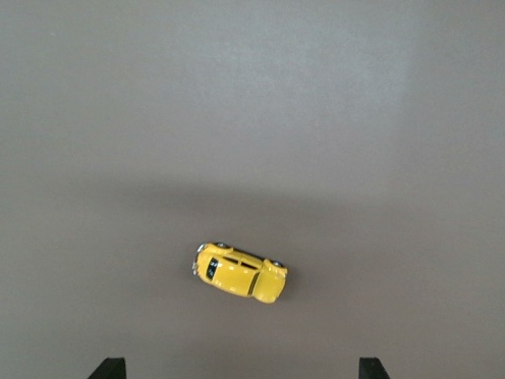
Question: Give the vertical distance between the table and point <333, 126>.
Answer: Its height is 0.0 cm.

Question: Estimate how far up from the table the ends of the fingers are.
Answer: I'd estimate 30.3 cm.

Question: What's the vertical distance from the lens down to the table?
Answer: The camera is at 44.7 cm.

